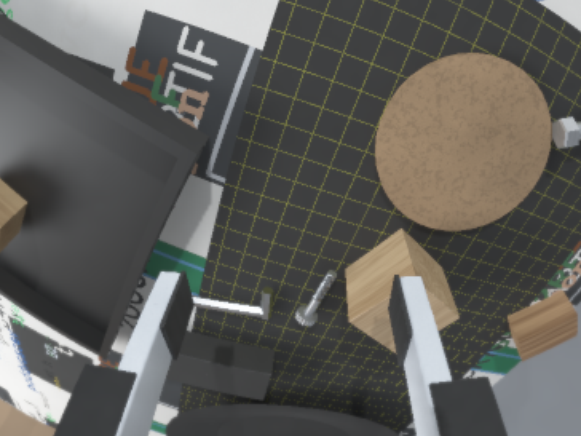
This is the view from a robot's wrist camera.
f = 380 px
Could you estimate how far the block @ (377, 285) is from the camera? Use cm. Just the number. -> 19.6
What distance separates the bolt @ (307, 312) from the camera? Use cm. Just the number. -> 24.2
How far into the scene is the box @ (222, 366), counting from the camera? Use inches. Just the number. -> 10.3
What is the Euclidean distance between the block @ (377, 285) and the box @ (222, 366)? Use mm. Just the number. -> 137
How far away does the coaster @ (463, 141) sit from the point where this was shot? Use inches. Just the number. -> 6.9
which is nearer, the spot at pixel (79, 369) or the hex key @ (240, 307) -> hex key @ (240, 307)
